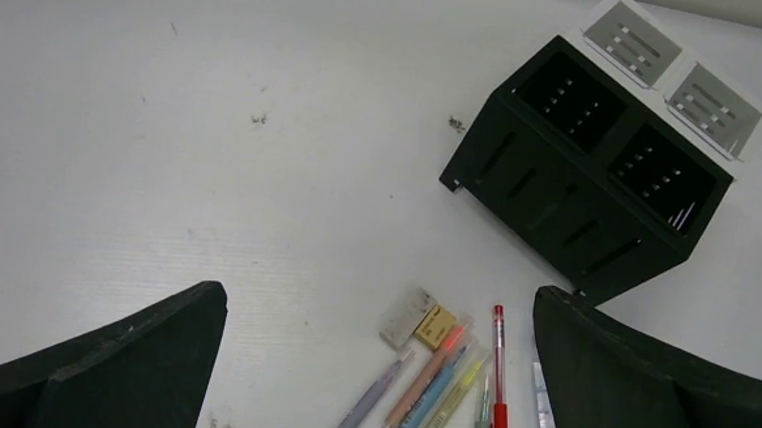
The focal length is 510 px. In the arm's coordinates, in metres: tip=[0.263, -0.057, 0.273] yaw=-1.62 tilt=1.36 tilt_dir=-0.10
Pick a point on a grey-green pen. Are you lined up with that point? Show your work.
Grey-green pen: pixel (483, 412)
Where the gripper would land if it went straight down: (301, 412)
Gap right in the image ≈ 0.143 m
Gap up in the image ≈ 0.005 m
Image right, in the arm's axes = (cos(yaw), sin(yaw)) = (cos(-1.62), sin(-1.62)) = (-0.049, -0.999)
Image up, in the arm's axes = (-sin(yaw), cos(yaw)) = (0.999, -0.049)
Move = gap right * image right + gap up * image up = 0.143 * (-0.049, -0.999) + 0.005 * (0.999, -0.049) = (-0.002, -0.143) m
Goal = tip + move = (0.263, -0.057) + (-0.002, -0.143) = (0.261, -0.200) m
Length of the move = sqrt((-0.002)^2 + (-0.143)^2) = 0.143 m
Lined up (within 0.02 m)? 0.143 >= 0.02, so no
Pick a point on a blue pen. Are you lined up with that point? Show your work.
Blue pen: pixel (431, 396)
Where the gripper would land if it went straight down: (301, 412)
Gap right in the image ≈ 0.098 m
Gap up in the image ≈ 0.015 m
Image right, in the arm's axes = (cos(yaw), sin(yaw)) = (cos(-1.62), sin(-1.62)) = (-0.049, -0.999)
Image up, in the arm's axes = (-sin(yaw), cos(yaw)) = (0.999, -0.049)
Move = gap right * image right + gap up * image up = 0.098 * (-0.049, -0.999) + 0.015 * (0.999, -0.049) = (0.010, -0.099) m
Goal = tip + move = (0.263, -0.057) + (0.010, -0.099) = (0.273, -0.156) m
Length of the move = sqrt(0.010^2 + (-0.099)^2) = 0.100 m
Lined up (within 0.02 m)? 0.100 >= 0.02, so no
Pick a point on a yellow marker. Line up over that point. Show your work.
Yellow marker: pixel (459, 389)
Where the gripper would land if it went straight down: (301, 412)
Gap right in the image ≈ 0.123 m
Gap up in the image ≈ 0.022 m
Image right, in the arm's axes = (cos(yaw), sin(yaw)) = (cos(-1.62), sin(-1.62)) = (-0.049, -0.999)
Image up, in the arm's axes = (-sin(yaw), cos(yaw)) = (0.999, -0.049)
Move = gap right * image right + gap up * image up = 0.123 * (-0.049, -0.999) + 0.022 * (0.999, -0.049) = (0.016, -0.124) m
Goal = tip + move = (0.263, -0.057) + (0.016, -0.124) = (0.279, -0.181) m
Length of the move = sqrt(0.016^2 + (-0.124)^2) = 0.125 m
Lined up to begin with (within 0.02 m)? 0.125 >= 0.02, so no
